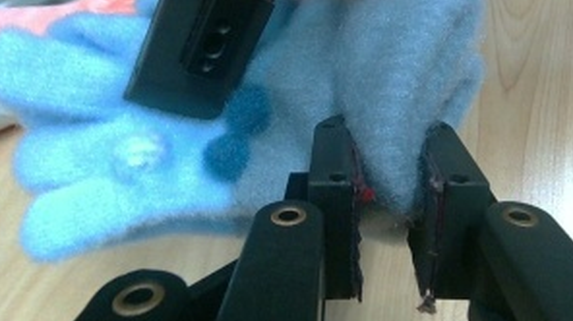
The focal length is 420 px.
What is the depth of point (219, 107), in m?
0.100
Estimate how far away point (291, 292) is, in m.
0.053
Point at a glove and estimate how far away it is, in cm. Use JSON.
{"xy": [134, 171], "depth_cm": 9.8}
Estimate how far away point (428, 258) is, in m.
0.081
